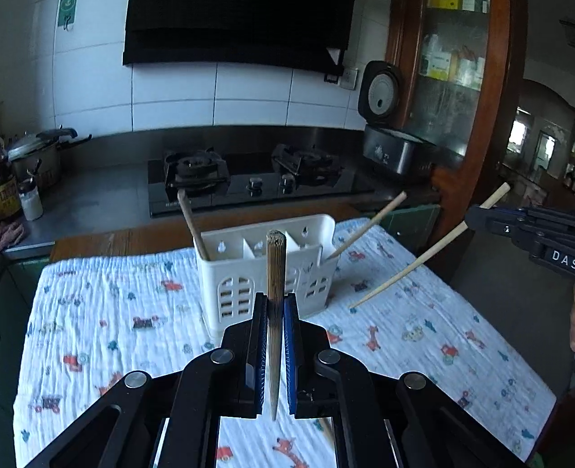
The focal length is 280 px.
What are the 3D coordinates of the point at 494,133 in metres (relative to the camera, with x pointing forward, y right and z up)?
(0.838, 0.840, 0.398)

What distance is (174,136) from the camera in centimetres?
97.5

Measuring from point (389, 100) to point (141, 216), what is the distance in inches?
46.05

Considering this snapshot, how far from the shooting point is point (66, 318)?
0.329 meters

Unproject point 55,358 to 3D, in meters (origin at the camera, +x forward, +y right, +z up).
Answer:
(0.264, -0.331, -0.182)

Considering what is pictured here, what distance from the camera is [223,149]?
43.18 inches

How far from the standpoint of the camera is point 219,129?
1044mm

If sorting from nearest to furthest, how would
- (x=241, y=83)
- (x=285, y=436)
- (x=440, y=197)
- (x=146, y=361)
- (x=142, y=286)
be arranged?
(x=285, y=436), (x=146, y=361), (x=142, y=286), (x=241, y=83), (x=440, y=197)

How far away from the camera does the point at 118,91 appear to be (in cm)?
79.5

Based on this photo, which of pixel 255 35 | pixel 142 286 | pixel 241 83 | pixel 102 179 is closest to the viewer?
pixel 142 286

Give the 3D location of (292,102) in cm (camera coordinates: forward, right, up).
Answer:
(114.0, 2.8, 58.2)

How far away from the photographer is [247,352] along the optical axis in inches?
3.34

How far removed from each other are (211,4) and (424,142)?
3.224 feet

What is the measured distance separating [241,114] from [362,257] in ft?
2.688

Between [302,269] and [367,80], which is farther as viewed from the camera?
[367,80]

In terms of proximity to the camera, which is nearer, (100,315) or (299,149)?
(100,315)

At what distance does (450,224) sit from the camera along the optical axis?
1091mm

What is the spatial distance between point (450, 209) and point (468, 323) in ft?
2.612

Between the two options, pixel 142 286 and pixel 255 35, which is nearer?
pixel 142 286

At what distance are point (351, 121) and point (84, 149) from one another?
4.069 feet

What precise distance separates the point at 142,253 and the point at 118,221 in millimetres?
182

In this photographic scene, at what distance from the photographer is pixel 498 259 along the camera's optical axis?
7.044 feet

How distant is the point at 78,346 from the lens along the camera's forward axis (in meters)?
0.297
